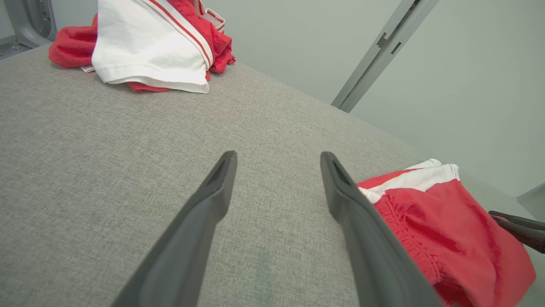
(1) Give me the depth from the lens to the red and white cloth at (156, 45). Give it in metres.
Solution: 0.234
